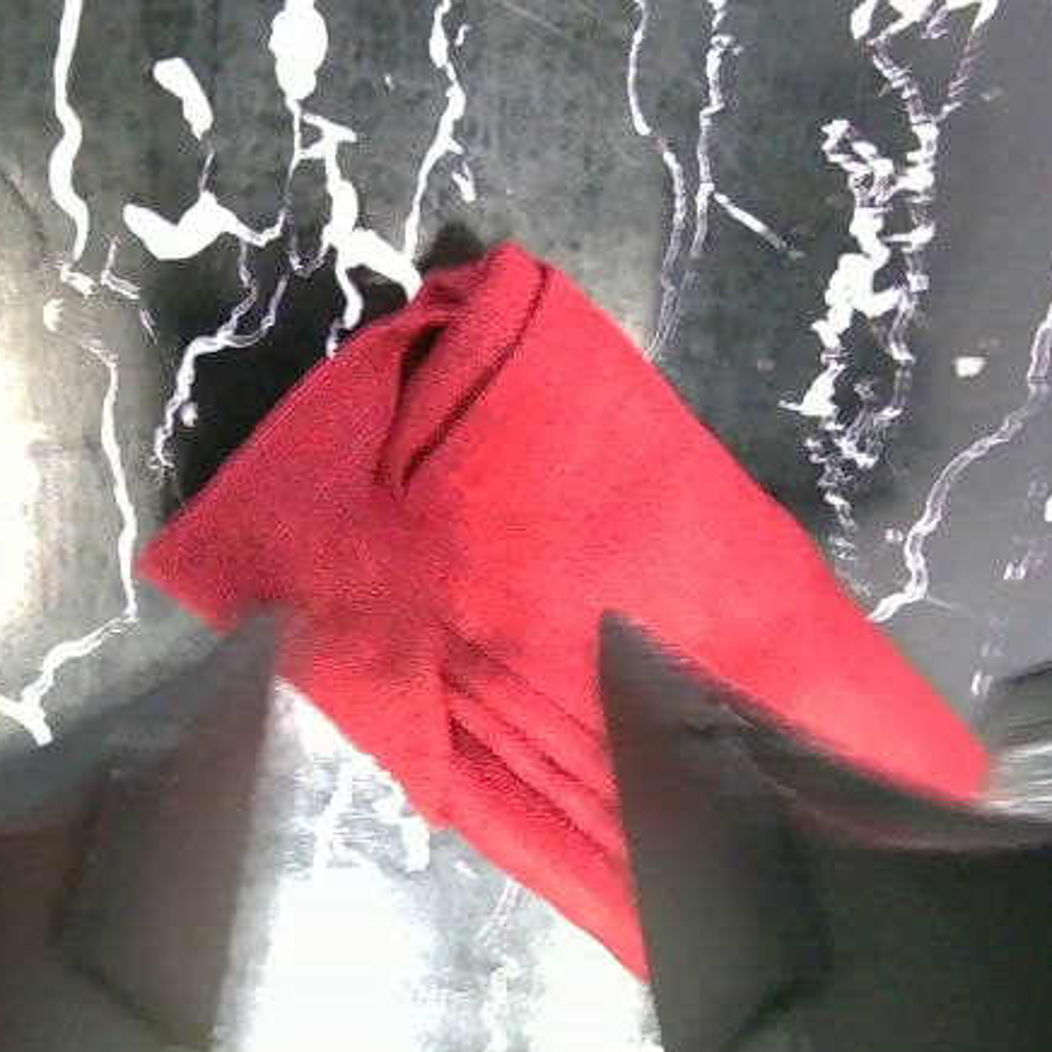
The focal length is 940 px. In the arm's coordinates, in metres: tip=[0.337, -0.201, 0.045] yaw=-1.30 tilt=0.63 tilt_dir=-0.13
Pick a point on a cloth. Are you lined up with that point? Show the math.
Cloth: pixel (483, 478)
Where the gripper would land if it went straight down: (428, 614)
Error right in the image ≈ 0.009 m
Error up in the image ≈ 0.022 m
Image right, in the arm's axes = (cos(yaw), sin(yaw)) = (cos(-1.30), sin(-1.30)) = (0.267, -0.964)
Image up, in the arm's axes = (-sin(yaw), cos(yaw)) = (0.964, 0.267)
Move = error right · image right + error up · image up = 0.009 · (0.267, -0.964) + 0.022 · (0.964, 0.267) = (0.024, -0.003) m
New position = tip + move = (0.337, -0.201) + (0.024, -0.003) = (0.361, -0.204) m
Length of the move = √(0.024² + (-0.003)²) = 0.024 m
Lined up (within 0.02 m)? 0.024 ≥ 0.02, so no
